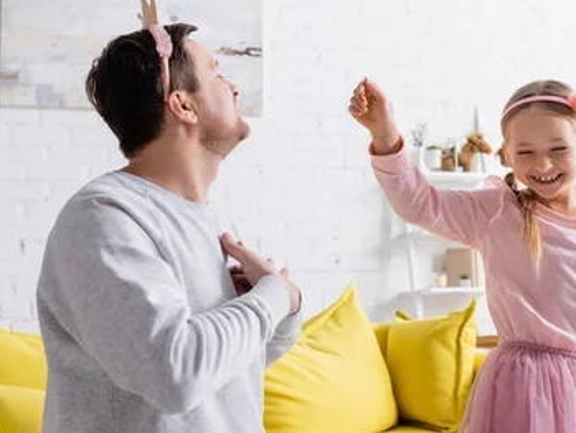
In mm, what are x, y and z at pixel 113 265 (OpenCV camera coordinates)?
(-230, 64, 1277)

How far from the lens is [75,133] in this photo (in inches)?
167

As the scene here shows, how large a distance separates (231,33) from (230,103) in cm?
289

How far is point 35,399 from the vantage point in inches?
91.5

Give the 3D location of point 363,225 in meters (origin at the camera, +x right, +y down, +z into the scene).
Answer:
(0.37, 0.04, 4.60)

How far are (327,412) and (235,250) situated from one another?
1394 mm

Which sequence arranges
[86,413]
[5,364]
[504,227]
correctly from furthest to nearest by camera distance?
1. [5,364]
2. [504,227]
3. [86,413]

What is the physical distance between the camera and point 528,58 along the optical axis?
16.1 ft

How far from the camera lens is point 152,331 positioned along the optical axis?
4.05 feet

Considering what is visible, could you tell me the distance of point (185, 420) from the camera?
1.35 m

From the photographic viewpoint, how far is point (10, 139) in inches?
164

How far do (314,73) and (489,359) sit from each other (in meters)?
2.78

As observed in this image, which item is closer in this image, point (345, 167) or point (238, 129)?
point (238, 129)

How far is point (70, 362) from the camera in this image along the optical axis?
138 centimetres

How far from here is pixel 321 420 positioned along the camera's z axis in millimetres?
2775

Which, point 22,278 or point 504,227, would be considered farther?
point 22,278

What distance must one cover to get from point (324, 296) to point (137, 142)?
3.02m

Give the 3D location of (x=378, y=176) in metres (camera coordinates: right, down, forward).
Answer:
(0.18, -0.08, 1.91)

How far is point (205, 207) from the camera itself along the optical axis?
155cm

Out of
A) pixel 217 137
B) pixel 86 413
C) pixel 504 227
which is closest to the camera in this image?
pixel 86 413

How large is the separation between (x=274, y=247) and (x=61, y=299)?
312cm

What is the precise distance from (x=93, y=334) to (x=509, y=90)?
154 inches

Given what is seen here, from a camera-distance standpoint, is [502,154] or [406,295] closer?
[502,154]
